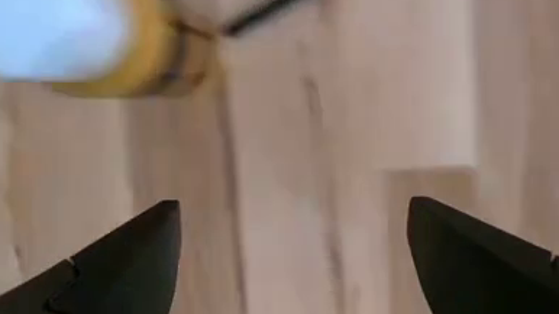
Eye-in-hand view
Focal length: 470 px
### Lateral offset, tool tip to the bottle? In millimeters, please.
For the bottle: 47 millimetres to the left.

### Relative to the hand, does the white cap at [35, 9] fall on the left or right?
I'd say left.

